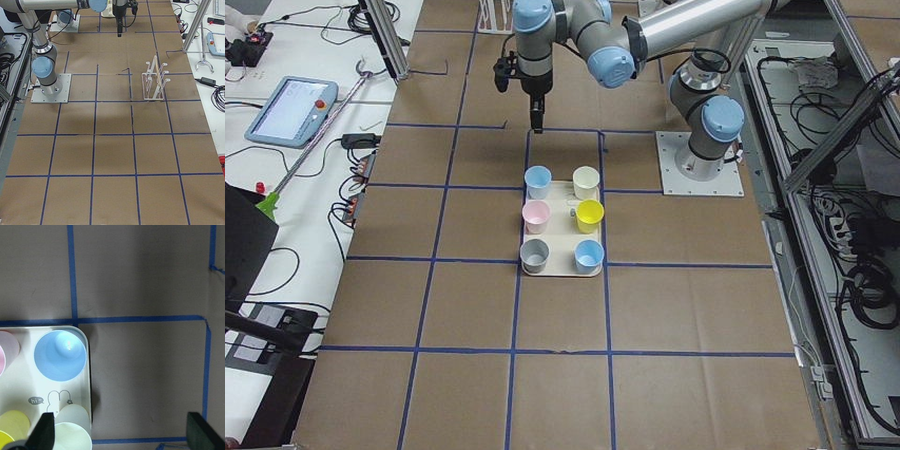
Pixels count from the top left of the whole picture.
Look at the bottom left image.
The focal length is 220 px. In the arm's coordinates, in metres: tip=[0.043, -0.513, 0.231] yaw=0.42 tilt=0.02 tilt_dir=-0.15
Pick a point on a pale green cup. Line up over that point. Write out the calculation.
Pale green cup: at (72, 433)
Going straight down, the gripper lands at: (111, 353)
Offset right in the picture ≈ -0.077 m
Offset up in the picture ≈ -0.154 m
Picture right, in the arm's axes = (cos(yaw), sin(yaw)) = (cos(0.42), sin(0.42)) = (0.913, 0.408)
Picture up, in the arm's axes = (-sin(yaw), cos(yaw)) = (-0.408, 0.913)
Move = offset right * picture right + offset up * picture up = -0.077 * (0.913, 0.408) + (-0.154) * (-0.408, 0.913) = (-0.007, -0.172) m
New position = tip + move = (0.043, -0.513) + (-0.007, -0.172) = (0.036, -0.685) m
Distance to move = sqrt((-0.007)^2 + (-0.172)^2) = 0.172 m
Lined up before moving (within 0.02 m)? 0.172 >= 0.02, so no
